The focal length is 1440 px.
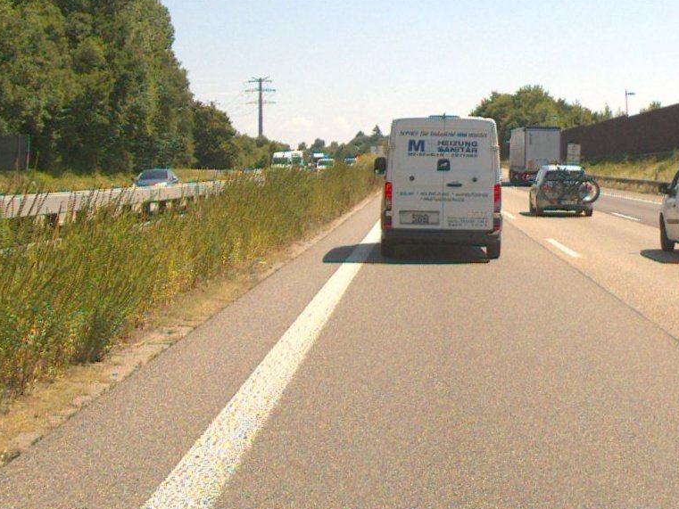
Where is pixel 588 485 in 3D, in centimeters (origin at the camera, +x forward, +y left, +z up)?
(696, -120, -107)

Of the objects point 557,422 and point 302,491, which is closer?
point 302,491

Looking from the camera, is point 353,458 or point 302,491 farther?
point 353,458

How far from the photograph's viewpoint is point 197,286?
57.9 ft

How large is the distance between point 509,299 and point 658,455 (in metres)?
8.98

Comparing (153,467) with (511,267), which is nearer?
(153,467)

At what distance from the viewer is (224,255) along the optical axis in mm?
19614

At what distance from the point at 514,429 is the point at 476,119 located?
552 inches

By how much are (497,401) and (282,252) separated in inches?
635

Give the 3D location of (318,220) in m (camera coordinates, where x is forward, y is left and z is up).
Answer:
(37.18, 0.52, 0.83)

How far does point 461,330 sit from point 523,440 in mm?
5350

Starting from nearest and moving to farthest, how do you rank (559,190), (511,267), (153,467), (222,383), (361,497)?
(361,497)
(153,467)
(222,383)
(511,267)
(559,190)

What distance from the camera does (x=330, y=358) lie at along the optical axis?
1154 cm

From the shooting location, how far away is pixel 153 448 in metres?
7.97

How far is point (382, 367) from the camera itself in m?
10.9

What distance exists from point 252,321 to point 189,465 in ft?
22.2

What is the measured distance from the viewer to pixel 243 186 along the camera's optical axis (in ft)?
80.9

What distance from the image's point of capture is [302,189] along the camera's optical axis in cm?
3459

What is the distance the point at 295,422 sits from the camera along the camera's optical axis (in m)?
8.76

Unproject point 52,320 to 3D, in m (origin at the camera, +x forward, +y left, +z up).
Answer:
(10.34, 2.00, -0.43)

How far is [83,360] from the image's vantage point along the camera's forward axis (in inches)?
450

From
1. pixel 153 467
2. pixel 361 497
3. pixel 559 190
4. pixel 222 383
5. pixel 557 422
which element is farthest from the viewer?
pixel 559 190

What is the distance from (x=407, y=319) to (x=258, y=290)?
3522mm
